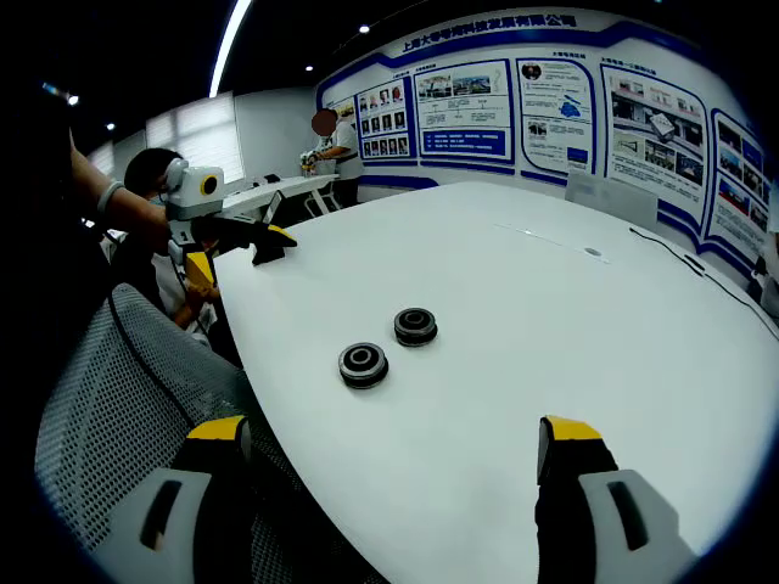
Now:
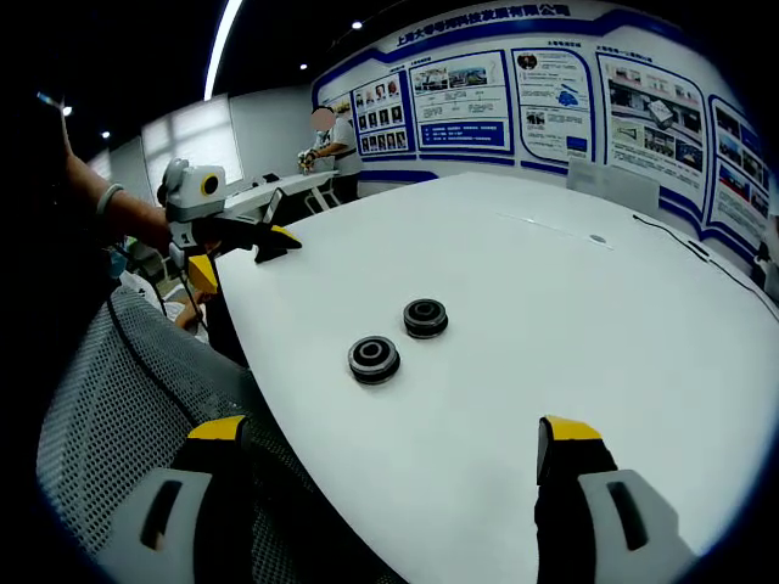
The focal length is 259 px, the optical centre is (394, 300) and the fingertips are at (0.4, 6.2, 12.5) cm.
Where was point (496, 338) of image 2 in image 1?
[485, 348]
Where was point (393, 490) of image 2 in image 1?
[380, 492]
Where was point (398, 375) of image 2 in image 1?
[388, 380]
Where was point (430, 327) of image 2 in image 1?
[420, 336]
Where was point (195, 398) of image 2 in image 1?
[190, 395]
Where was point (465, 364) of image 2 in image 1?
[454, 372]
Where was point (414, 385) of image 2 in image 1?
[404, 390]
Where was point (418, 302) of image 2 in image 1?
[408, 311]
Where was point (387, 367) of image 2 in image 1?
[376, 372]
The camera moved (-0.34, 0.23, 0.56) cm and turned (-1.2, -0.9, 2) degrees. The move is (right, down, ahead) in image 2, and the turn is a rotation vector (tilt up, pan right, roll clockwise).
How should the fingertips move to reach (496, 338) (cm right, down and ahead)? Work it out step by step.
In image 1: (485, 348)
Lens distortion: small
Corrected for the turn = (485, 348) rotated by (1.2, 0.9, -2) degrees = (491, 339)
Parallax in x = 491 - 496 = -5 px, too small to triangulate
Depth ≈ 23.4 cm
Right of the camera ≈ 9.8 cm
Down from the camera ≈ 3.7 cm
From the fingertips = (right, down, depth) - fingertips = (9.8, 3.7, 23.4) - (0.4, 6.2, 12.5) = (9.4, -2.5, 10.9) cm
Is that point where the fingertips would close? no
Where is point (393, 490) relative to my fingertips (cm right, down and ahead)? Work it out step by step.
In image 1: (380, 492)
Lens distortion: too large to triangulate
Depth ≈ 13.1 cm
Right of the camera ≈ 0.0 cm
Down from the camera ≈ 12.0 cm
From the fingertips = (right, down, depth) - fingertips = (0.0, 12.0, 13.1) - (0.4, 6.2, 12.5) = (-0.4, 5.8, 0.6) cm
Is that point where the fingertips would close? no
